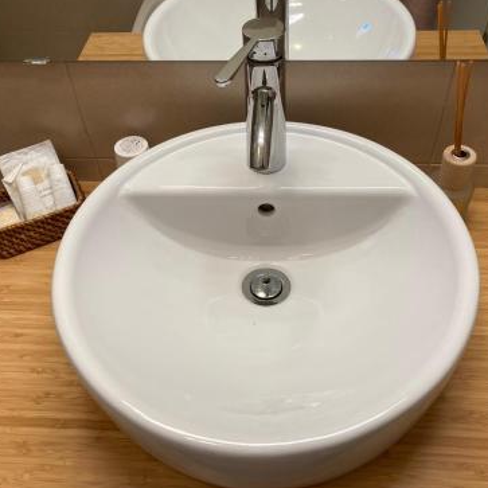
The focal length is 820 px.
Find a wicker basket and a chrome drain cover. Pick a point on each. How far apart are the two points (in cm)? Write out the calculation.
Wicker basket: at (24, 229), depth ≈ 108.2 cm
Chrome drain cover: at (266, 287), depth ≈ 105.5 cm
Gap across the image ≈ 32.9 cm
Depth gap = 108.2 − 105.5 = 2.7 cm
Straight-line distance = √(gap across the image² + depth gap²) = √(32.9² + 2.7²) = 33.0 cm
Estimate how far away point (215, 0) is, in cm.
107.2
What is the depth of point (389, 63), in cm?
107.5
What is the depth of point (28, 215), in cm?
109.1
